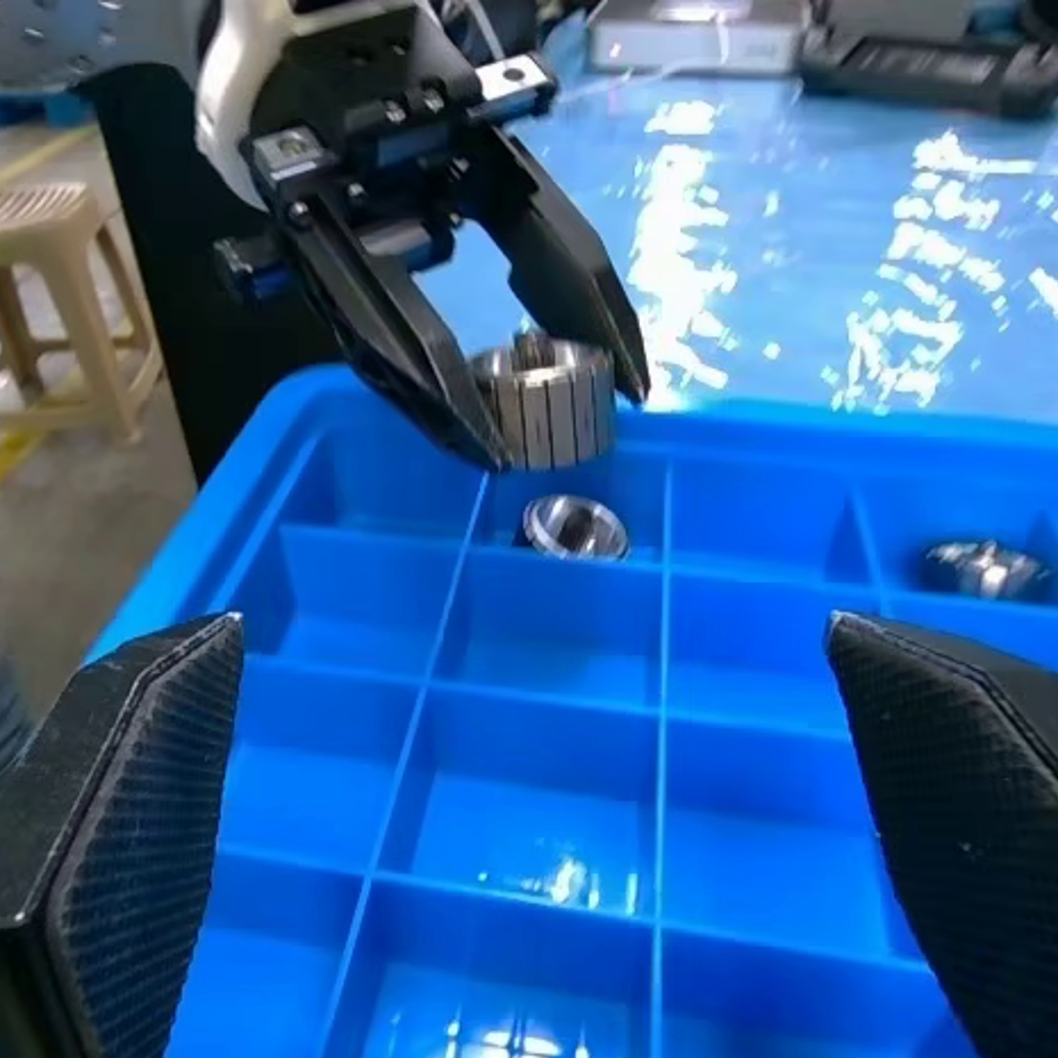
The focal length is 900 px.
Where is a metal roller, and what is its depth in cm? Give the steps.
Position in the image: (547, 387)
Endpoints: (528, 335), (581, 460)
Span in pixels = sqrt((581 - 528)**2 + (460 - 335)**2) = 136 px
True span ~ 3.1 cm
Distance = focal length * true span / span in pixels = 900 * 3.1 / 136 = 20.5 cm
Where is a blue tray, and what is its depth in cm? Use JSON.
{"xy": [547, 836], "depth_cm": 20.9}
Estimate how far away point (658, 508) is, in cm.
27.2
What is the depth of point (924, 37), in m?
0.706
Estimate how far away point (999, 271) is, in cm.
45.4
